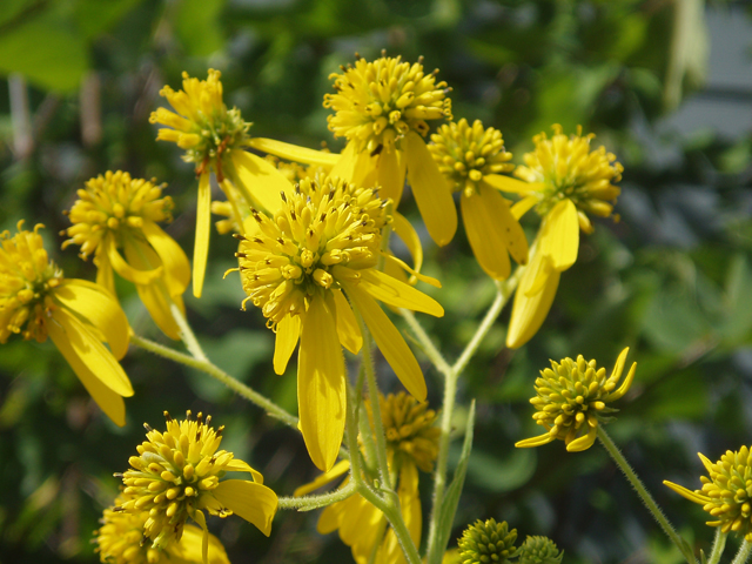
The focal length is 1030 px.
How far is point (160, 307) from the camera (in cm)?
11.9
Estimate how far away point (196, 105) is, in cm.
11.8
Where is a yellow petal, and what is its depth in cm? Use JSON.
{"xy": [321, 385], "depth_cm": 9.5}
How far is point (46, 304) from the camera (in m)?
0.114
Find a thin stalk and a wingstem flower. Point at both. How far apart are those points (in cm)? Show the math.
Thin stalk: at (219, 377), depth ≈ 11.0 cm
Wingstem flower: at (317, 302), depth ≈ 9.8 cm
Offset in the image plane ≈ 1.4 cm
Depth offset = 11.0 − 9.8 = 1.2 cm
Straight-line distance = √(offset in the image plane² + depth offset²) = √(1.4² + 1.2²) = 1.8 cm
